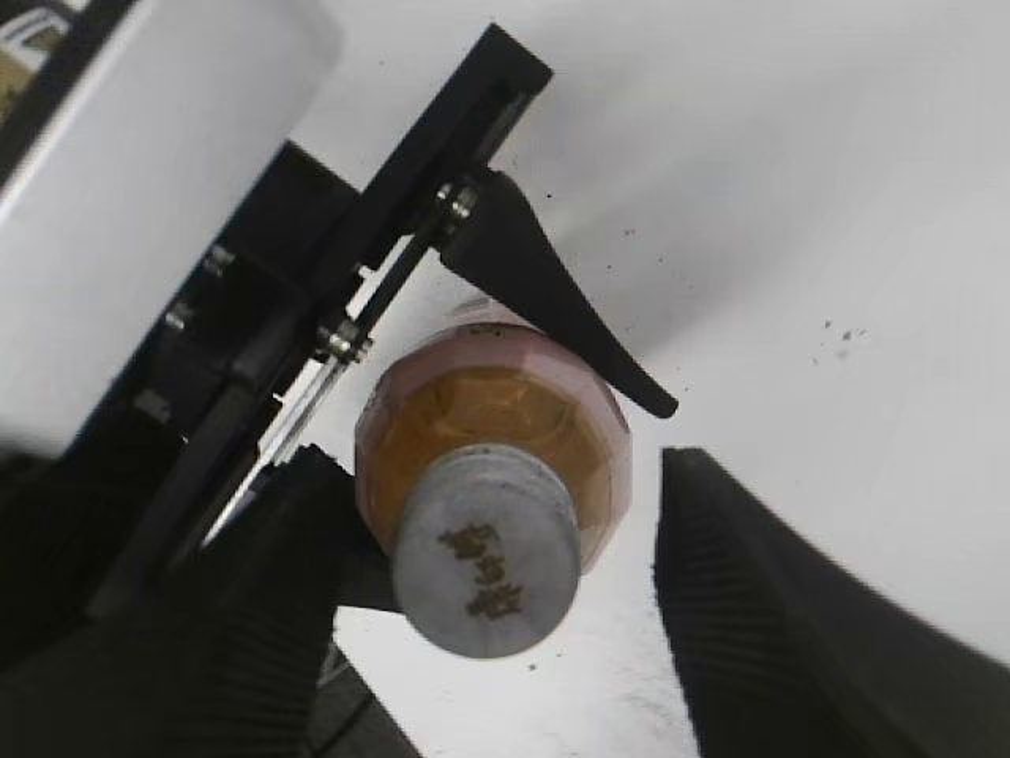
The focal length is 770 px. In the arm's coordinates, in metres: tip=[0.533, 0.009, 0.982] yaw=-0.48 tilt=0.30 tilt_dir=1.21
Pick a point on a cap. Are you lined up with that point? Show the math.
Cap: at (485, 551)
Where the gripper would land: (501, 512)
Offset right in the image: about -0.002 m
Offset up in the image: about -0.003 m
Image right, in the arm's axes = (cos(yaw), sin(yaw)) = (cos(-0.48), sin(-0.48)) = (0.887, -0.462)
Image up, in the arm's axes = (-sin(yaw), cos(yaw)) = (0.462, 0.887)
Move = offset right * image right + offset up * image up = -0.002 * (0.887, -0.462) + (-0.003) * (0.462, 0.887) = (-0.003, -0.002) m
Target = tip + move = (0.533, 0.009) + (-0.003, -0.002) = (0.530, 0.007) m
Distance to move = sqrt((-0.003)^2 + (-0.002)^2) = 0.004 m
Lined up (within 0.02 m)? 0.004 < 0.02, so yes
